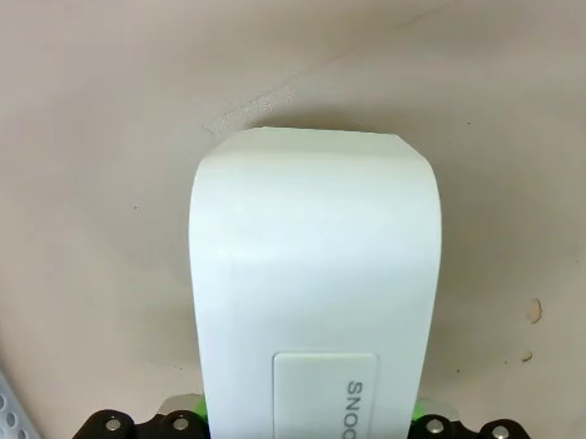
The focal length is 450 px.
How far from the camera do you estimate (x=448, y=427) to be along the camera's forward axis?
0.317 feet

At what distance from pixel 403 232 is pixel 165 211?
0.10 m

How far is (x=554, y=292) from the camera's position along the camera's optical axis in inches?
6.05

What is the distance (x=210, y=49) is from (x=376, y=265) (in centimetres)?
9.3

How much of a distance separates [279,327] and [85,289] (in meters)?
0.12

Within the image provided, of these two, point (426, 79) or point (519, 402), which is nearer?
point (426, 79)

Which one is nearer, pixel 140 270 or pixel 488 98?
pixel 488 98

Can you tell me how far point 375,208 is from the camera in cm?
7.9

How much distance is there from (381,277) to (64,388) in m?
0.18

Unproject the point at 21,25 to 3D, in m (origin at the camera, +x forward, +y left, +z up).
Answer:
(0.134, 0.098, 0.072)

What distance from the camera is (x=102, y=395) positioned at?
185 mm

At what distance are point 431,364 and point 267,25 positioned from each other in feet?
0.45

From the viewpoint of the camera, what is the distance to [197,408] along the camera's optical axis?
0.11 m

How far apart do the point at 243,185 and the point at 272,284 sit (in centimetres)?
1.8

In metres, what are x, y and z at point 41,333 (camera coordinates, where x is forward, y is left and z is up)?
(0.176, 0.112, -0.050)

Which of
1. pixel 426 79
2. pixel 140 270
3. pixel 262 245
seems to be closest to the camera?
pixel 262 245

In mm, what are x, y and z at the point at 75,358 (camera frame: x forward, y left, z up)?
(179, 97, -61)

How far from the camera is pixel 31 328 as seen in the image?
176 mm

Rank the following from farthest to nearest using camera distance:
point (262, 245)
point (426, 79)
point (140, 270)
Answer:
point (140, 270), point (426, 79), point (262, 245)

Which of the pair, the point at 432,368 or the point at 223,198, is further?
the point at 432,368

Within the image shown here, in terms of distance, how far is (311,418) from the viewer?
0.09 meters

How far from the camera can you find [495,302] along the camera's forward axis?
0.16 metres

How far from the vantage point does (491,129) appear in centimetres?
13.7
